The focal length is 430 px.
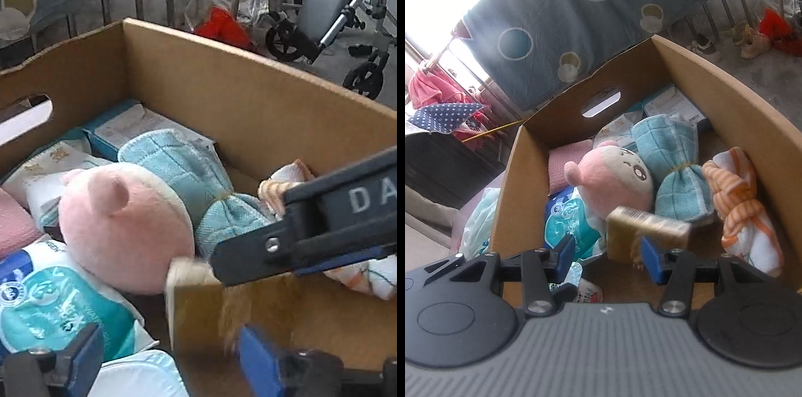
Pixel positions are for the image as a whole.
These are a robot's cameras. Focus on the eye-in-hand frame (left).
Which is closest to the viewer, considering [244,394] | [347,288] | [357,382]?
[357,382]

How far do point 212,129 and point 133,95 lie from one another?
0.369ft

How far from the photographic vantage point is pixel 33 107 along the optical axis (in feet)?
1.26

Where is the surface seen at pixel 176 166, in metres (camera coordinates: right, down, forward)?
(-0.016, -0.023, 0.313)

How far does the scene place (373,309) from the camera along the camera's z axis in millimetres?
278

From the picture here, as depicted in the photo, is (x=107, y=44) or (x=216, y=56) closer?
(x=216, y=56)

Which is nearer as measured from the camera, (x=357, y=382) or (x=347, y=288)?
(x=357, y=382)

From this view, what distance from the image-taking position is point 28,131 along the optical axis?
15.30 inches

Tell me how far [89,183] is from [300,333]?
0.17m

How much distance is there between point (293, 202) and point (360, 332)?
17.0 cm

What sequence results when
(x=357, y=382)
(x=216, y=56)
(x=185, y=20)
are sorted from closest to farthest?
(x=357, y=382) → (x=216, y=56) → (x=185, y=20)

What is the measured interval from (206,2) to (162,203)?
1567 mm

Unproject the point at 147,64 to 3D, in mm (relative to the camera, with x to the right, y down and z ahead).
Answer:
(-50, -136, 416)

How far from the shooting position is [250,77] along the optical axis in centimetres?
33.7

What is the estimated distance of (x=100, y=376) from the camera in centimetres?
17.8

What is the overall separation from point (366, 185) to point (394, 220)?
1.6cm

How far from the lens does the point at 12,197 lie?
337 mm

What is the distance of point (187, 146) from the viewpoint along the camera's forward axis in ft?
1.06

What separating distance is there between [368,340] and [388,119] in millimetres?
149

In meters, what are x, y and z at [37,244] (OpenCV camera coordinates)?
(-0.109, 0.030, 0.274)

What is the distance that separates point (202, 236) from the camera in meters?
0.29

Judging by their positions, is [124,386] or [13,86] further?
[13,86]

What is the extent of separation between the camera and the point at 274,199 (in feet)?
1.00
